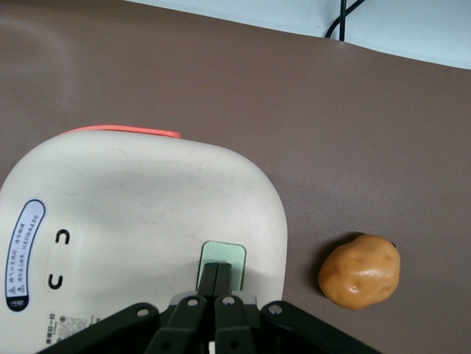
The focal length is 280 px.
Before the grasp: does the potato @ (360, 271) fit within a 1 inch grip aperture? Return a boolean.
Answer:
False
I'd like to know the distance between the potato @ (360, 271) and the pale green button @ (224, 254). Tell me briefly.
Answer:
Somewhere around 7.5 inches.
